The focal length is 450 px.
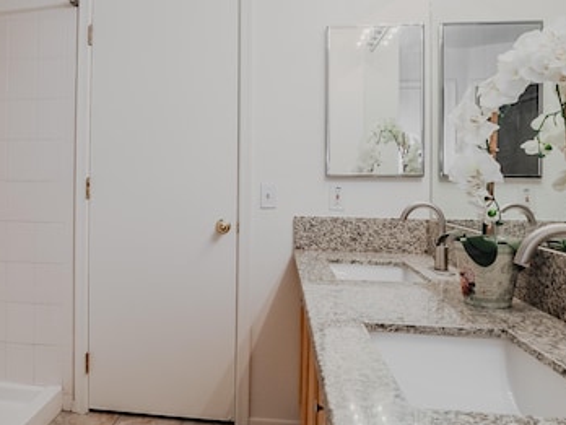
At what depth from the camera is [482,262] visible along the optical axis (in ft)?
4.10

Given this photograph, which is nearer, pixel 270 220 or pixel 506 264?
pixel 506 264

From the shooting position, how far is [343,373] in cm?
79

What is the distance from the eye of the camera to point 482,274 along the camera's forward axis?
1.26 meters

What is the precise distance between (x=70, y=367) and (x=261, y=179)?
128 cm

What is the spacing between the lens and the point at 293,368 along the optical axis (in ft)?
6.99

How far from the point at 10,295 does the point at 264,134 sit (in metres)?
1.46

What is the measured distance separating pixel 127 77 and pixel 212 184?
647mm

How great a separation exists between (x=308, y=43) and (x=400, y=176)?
721mm

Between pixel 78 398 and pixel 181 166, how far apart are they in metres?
1.21

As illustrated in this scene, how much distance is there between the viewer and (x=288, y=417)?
2.14 metres

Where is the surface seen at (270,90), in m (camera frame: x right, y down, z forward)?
(-0.07, -0.56, 2.02)

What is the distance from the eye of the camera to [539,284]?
4.25 feet

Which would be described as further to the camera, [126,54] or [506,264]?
[126,54]

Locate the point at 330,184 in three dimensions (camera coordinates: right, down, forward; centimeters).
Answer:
(20, -13, 207)

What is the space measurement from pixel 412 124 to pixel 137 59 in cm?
127

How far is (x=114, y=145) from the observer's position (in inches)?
78.0

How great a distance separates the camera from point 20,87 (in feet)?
6.36

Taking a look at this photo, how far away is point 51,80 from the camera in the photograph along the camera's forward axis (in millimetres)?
1943

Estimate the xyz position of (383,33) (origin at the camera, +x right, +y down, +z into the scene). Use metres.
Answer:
(0.42, -0.79, 2.01)
